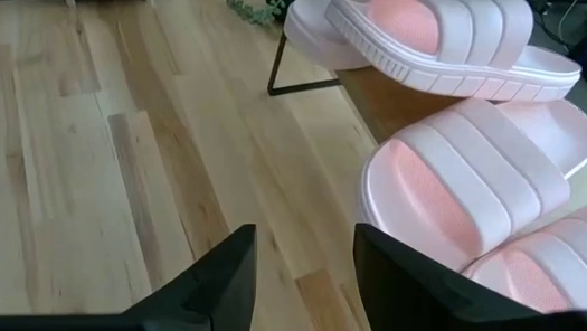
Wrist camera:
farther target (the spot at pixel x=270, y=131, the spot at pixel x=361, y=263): spot at pixel x=270, y=131
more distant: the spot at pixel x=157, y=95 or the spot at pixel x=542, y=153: spot at pixel x=157, y=95
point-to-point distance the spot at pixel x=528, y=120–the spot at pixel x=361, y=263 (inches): 11
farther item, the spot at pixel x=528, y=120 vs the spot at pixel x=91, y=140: spot at pixel x=91, y=140
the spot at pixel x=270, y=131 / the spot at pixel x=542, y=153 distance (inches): 12
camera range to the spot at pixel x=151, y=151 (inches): 16
